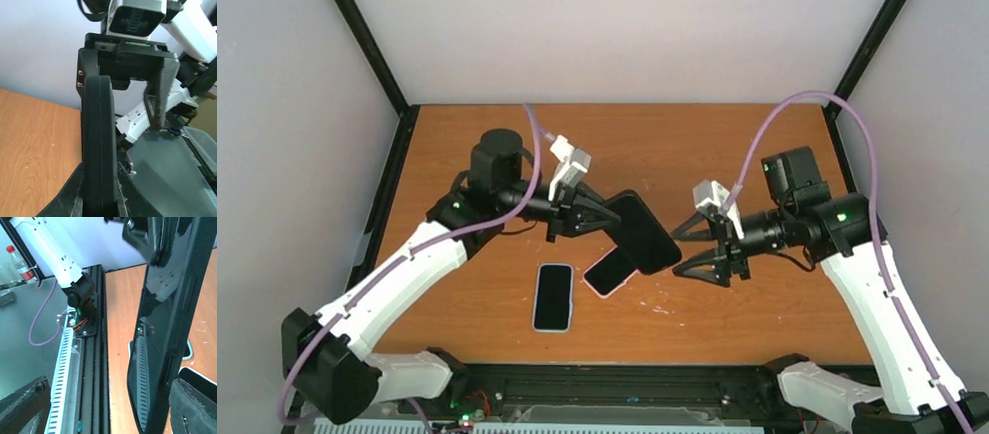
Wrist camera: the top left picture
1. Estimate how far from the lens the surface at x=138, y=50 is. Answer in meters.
The depth of the surface at x=138, y=50 is 0.197 meters.
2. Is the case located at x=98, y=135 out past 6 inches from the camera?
No.
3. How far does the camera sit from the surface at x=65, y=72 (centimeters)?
Relative to the camera, the surface at x=65, y=72 sits at a depth of 68.8 centimeters.
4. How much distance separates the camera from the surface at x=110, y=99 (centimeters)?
In this image, the depth of the surface at x=110, y=99 is roughly 7.2 centimeters.
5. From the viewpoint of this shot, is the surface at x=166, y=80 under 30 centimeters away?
Yes.
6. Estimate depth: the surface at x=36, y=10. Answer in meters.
The surface at x=36, y=10 lies at roughly 0.553 meters from the camera.
